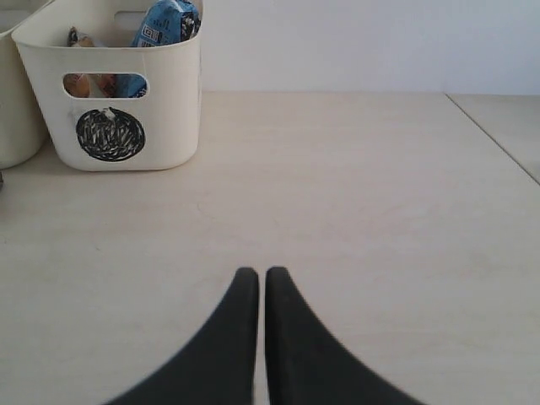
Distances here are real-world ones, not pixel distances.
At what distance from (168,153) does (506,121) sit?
1.613 feet

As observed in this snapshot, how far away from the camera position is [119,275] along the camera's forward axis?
1.152 ft

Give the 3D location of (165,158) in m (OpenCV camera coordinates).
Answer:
(-0.115, -0.030, 0.467)

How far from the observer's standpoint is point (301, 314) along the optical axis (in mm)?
90

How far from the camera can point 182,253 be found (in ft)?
1.229

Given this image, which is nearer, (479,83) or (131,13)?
(131,13)

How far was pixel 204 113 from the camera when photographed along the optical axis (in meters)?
0.604

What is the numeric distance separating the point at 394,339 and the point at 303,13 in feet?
1.524

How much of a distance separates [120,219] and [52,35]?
24.7cm

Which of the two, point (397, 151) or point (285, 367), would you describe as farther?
point (397, 151)

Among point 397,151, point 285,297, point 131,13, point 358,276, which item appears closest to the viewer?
point 285,297

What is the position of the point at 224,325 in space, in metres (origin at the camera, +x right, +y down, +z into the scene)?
(-0.009, 0.028, 0.084)

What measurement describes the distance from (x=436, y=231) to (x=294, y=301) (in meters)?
0.355

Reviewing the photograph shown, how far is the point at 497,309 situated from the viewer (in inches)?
13.28

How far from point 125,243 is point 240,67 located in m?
0.362

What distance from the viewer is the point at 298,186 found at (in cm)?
46.5

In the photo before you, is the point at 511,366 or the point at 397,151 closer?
the point at 511,366

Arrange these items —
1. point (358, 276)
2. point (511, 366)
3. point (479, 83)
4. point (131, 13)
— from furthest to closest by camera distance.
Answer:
point (479, 83), point (131, 13), point (358, 276), point (511, 366)

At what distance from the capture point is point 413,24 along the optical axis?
61.9 cm

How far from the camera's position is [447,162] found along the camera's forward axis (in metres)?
0.518

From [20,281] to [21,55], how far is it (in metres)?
0.205

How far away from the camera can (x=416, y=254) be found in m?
0.384

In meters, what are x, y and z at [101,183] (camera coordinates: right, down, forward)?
(-0.182, -0.002, 0.456)
